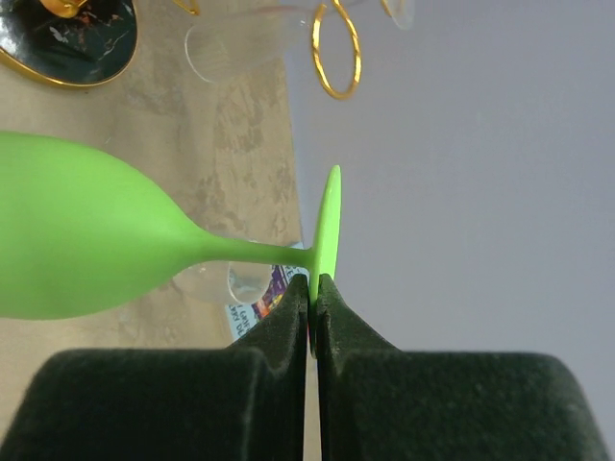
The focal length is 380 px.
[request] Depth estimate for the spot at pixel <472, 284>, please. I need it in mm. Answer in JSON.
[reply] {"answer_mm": 578}
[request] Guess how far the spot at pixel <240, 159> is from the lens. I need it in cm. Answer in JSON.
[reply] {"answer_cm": 56.6}
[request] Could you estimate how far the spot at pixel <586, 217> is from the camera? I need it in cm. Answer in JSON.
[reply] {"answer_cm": 48.1}
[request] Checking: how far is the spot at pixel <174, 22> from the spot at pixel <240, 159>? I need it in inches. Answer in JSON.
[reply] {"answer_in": 7.6}
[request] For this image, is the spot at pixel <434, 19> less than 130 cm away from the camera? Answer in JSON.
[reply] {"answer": true}
